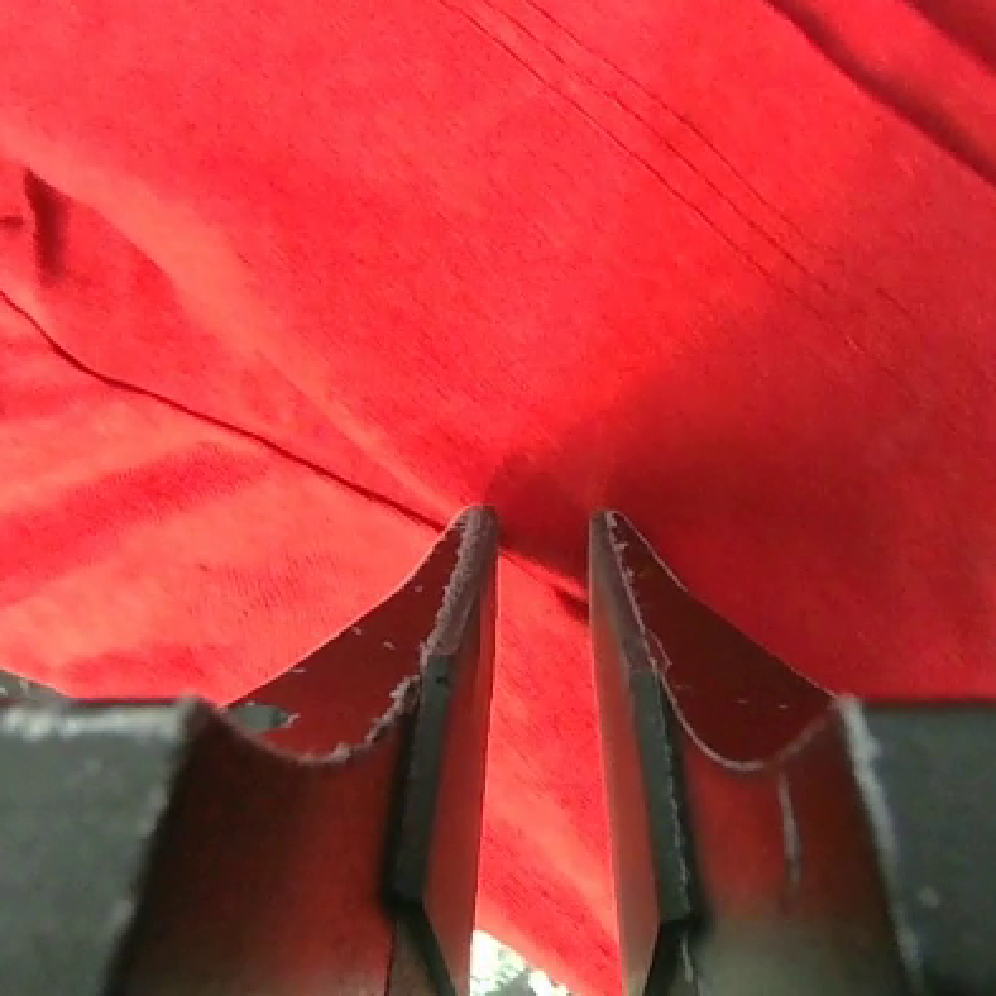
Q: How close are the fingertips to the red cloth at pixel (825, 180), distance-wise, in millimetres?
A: Estimated at 65 mm.
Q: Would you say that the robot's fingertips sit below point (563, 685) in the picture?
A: No.
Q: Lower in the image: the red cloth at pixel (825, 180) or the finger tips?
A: In the image, the finger tips appear lower than the red cloth at pixel (825, 180).
